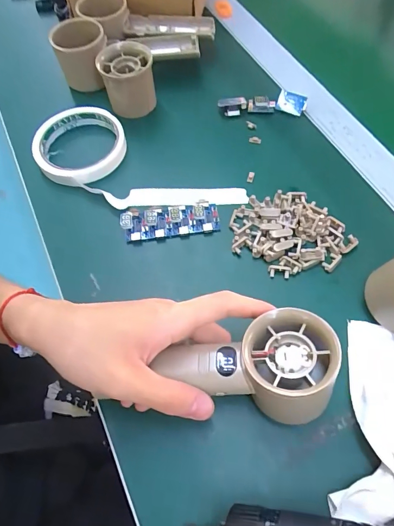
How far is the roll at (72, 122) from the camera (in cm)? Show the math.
Edges: (31, 146), (126, 146)
Actual size ≈ 9.8 cm
Apparent size = 126 - 31 = 95 px
Focal length ≈ 370 px
Depth = focal length * actual size / apparent size = 370 * 9.8 / 95 = 38.2 cm
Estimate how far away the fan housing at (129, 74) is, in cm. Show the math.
Edges: (127, 40), (127, 118)
Actual size ≈ 8.4 cm
Apparent size = 118 - 40 = 78 px
Depth = focal length * actual size / apparent size = 370 * 8.4 / 78 = 39.8 cm
